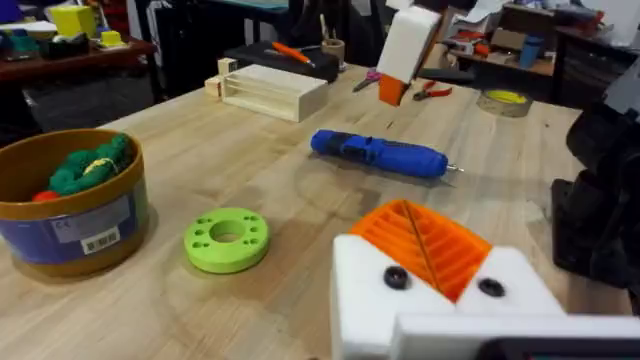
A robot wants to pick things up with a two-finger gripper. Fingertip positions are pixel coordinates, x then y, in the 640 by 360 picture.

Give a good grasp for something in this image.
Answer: [[227, 237], [238, 289]]

